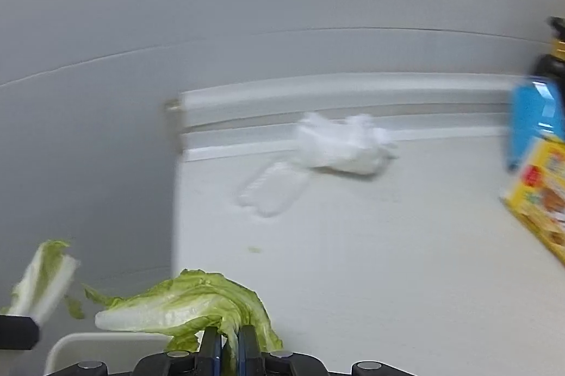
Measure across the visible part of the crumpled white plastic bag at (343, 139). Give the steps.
Real size ≈ 4.7 cm
Edges: (342, 172), (345, 118)
Size in pixels = √((345 − 342)² + (172 − 118)²) = 54 px
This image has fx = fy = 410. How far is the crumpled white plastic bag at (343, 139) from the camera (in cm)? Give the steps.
Distance from the camera = focal length × real size / size in pixels = 410 × 4.7 / 54 = 35.7 cm
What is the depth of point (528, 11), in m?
0.302
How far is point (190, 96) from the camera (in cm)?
35.7
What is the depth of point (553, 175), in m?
0.261
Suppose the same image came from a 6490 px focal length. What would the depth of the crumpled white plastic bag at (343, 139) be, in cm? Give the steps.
Distance from the camera = focal length × real size / size in pixels = 6490 × 4.7 / 54 = 564.9 cm
